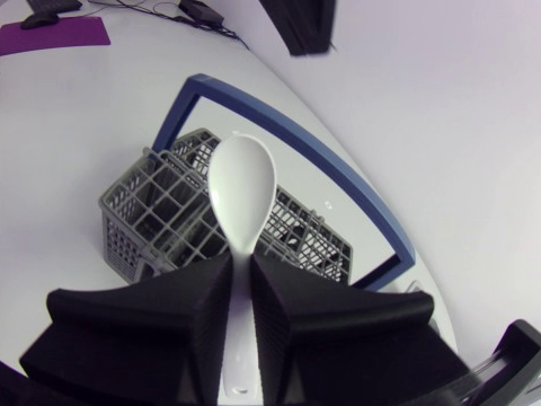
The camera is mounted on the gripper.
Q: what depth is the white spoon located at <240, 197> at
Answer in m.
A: It's 0.104 m away.
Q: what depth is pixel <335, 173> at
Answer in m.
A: It's 0.152 m away.
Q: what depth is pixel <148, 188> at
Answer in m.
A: It's 0.184 m away.
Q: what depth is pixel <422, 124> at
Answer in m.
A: It's 0.585 m away.
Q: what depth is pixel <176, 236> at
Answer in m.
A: It's 0.174 m away.
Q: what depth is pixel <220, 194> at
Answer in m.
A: It's 0.103 m away.
